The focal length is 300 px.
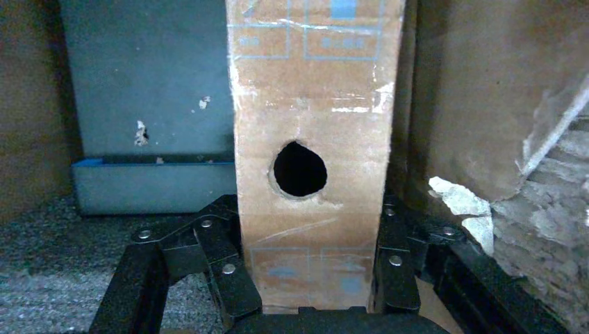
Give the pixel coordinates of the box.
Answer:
[312, 105]

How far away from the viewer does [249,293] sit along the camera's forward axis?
0.081 metres

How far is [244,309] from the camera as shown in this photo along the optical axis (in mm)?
76

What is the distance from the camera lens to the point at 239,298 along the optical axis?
0.080 m
